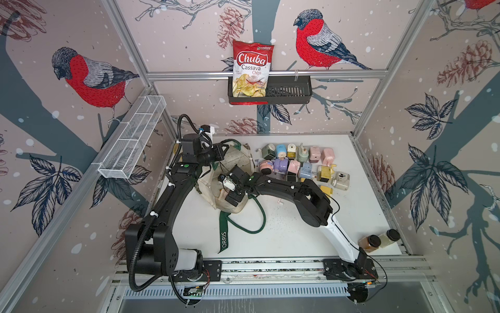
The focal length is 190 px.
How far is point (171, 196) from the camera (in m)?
0.499
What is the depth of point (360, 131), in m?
1.230
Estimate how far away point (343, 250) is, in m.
0.623
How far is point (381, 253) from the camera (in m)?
0.793
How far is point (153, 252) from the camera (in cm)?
41.0
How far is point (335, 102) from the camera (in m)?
1.115
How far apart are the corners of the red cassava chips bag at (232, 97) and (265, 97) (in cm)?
15.8
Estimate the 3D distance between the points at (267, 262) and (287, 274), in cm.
8.8
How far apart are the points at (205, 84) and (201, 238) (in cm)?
76.3
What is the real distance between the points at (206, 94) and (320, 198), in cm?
81.5
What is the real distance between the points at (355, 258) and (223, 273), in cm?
49.3
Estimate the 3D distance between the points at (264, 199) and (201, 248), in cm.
35.2
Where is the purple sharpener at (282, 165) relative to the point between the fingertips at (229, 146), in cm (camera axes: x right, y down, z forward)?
25.8, 9.7, 19.3
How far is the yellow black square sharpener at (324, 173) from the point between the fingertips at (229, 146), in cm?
52.1
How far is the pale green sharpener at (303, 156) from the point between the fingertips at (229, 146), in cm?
44.3
